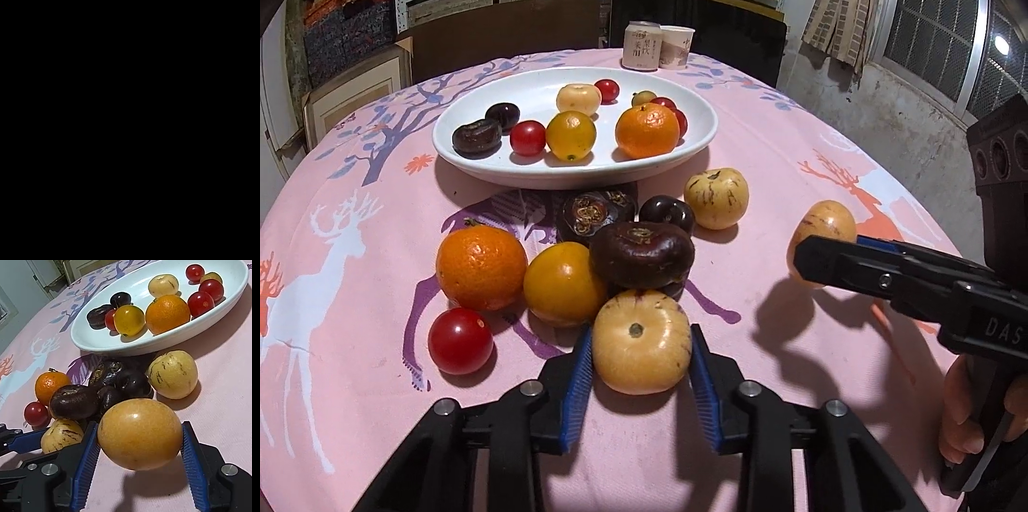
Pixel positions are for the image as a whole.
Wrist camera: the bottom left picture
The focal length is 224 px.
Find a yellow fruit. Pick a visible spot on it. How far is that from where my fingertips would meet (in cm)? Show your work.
Where the fingertips would meet: pixel (142, 432), depth ≈ 12.9 cm
Yellow fruit: pixel (139, 433), depth ≈ 10.2 cm
Forward = object depth - fingertip depth = 10.2 - 12.9 = -2.7 cm
Right of the fingertips ≈ -0.2 cm
Down from the fingertips ≈ -0.7 cm
Straight-line distance = √(forward² + right² + down²) = √((-2.7)² + (-0.2)² + (-0.7)²) = 2.8 cm
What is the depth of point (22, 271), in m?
1.325
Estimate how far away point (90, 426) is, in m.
0.115
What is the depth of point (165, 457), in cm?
10.5
